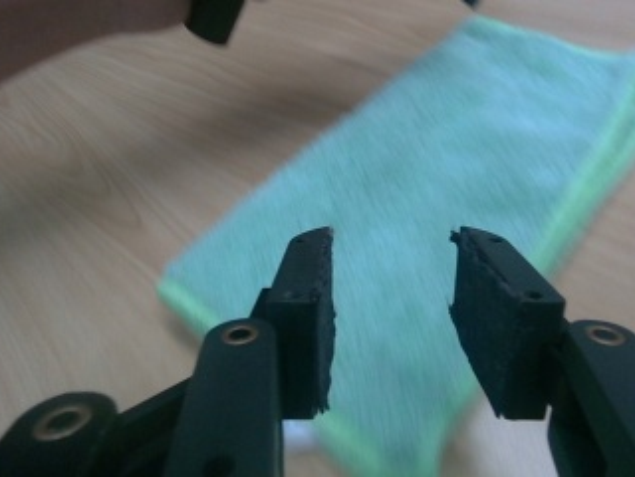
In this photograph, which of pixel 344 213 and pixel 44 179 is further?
pixel 44 179

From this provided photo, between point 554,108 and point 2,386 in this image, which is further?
point 554,108

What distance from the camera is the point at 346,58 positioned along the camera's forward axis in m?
0.305

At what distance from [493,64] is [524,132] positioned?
7.0cm

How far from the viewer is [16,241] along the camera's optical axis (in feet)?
0.816

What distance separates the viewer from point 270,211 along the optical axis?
215 mm

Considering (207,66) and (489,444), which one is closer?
(489,444)

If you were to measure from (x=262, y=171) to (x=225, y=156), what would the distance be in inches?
1.28

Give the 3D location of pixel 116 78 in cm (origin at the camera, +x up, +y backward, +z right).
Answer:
(13.0, -36.7, -16.3)

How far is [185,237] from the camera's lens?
0.720 ft

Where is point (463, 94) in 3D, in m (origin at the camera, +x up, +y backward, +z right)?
(0.085, -0.246, 0.086)

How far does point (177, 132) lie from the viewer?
28.9 cm

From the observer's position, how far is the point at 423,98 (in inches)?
9.90

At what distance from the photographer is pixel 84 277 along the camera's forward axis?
0.712 ft

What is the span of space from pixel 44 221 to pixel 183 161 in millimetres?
82

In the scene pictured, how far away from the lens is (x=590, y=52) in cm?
24.6

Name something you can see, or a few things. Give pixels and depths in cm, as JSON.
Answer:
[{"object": "towel", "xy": [455, 187], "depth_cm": 19.9}]

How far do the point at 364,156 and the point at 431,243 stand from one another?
0.231 feet
